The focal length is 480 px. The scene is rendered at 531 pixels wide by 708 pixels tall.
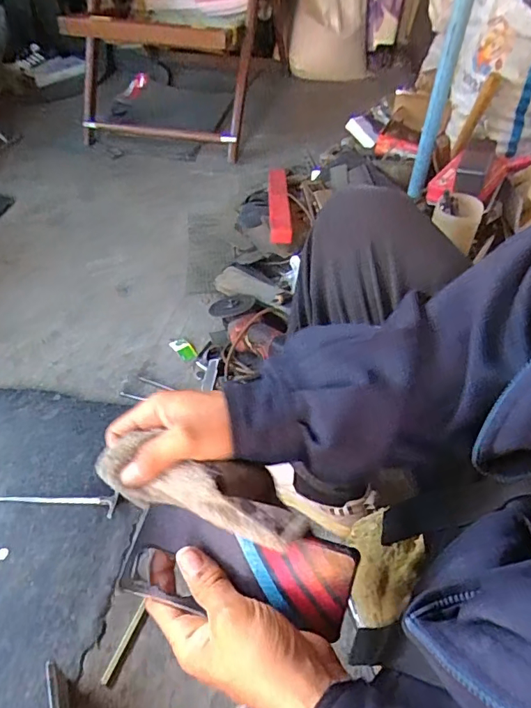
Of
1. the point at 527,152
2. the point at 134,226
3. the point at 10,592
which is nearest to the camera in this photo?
the point at 10,592

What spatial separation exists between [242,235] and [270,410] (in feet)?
2.82

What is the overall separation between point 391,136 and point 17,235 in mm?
924

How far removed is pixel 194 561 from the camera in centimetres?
34.1

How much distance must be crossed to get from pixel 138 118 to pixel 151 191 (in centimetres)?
32.0

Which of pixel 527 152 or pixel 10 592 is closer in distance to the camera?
pixel 10 592

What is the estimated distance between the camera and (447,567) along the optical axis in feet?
1.09

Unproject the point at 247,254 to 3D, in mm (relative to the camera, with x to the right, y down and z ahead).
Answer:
(-42, -235, 1126)

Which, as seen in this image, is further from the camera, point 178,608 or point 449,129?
point 449,129

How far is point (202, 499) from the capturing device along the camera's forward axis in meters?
0.33

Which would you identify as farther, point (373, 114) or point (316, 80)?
point (316, 80)

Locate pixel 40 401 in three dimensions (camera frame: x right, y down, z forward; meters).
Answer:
(-0.419, 0.089, 0.884)

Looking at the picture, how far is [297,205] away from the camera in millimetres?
1117

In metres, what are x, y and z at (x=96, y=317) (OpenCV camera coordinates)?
(-0.375, -0.081, 1.055)

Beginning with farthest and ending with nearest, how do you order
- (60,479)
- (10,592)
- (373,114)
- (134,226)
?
(134,226) → (373,114) → (60,479) → (10,592)

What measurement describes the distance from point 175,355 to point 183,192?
0.55 m

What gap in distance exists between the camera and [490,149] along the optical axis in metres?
0.80

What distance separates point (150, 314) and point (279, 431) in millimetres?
767

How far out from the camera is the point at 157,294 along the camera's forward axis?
1.09m

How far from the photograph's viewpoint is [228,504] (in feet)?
1.08

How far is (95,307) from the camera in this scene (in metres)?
1.07

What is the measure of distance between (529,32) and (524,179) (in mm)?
236

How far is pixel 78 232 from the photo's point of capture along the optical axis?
125.3 centimetres
